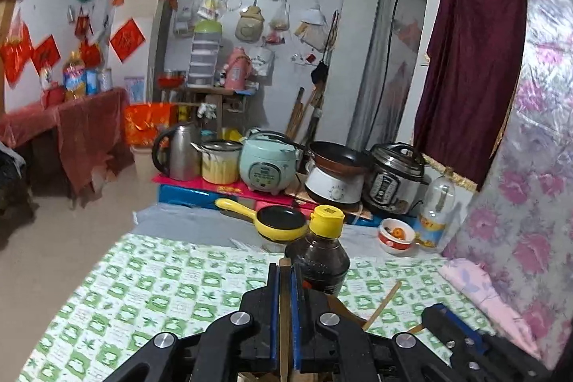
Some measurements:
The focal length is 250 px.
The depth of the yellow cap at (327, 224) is 23.7 cm.
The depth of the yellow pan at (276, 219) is 68.6 cm.
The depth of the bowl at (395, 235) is 69.4 cm.
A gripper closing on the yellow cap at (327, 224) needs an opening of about 3.2 cm.
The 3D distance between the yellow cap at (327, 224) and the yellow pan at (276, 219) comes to 45.5 cm.
